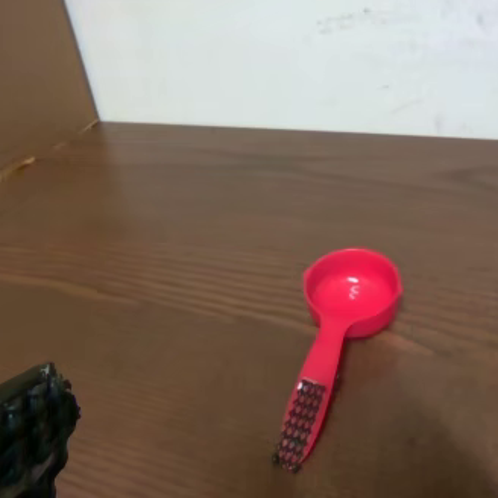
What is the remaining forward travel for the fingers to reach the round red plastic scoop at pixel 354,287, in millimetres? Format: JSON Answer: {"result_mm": 227}
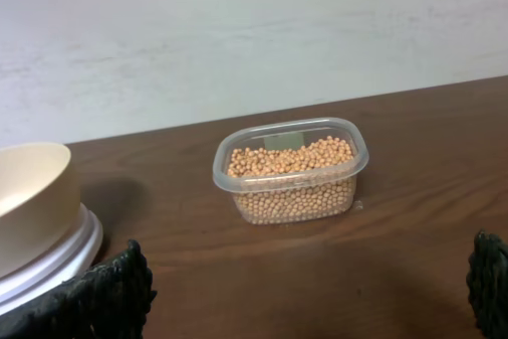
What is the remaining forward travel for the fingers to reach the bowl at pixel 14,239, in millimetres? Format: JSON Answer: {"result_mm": 135}
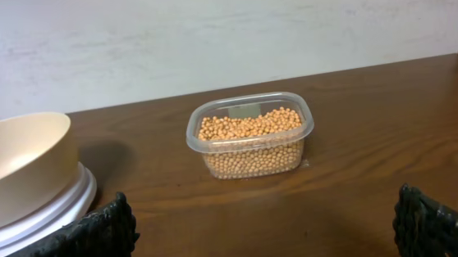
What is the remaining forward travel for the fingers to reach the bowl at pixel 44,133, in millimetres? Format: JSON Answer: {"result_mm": 247}
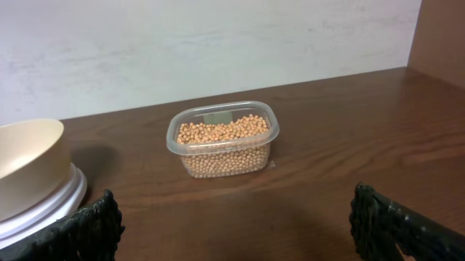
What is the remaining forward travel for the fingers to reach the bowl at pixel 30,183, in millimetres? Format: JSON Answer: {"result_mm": 143}
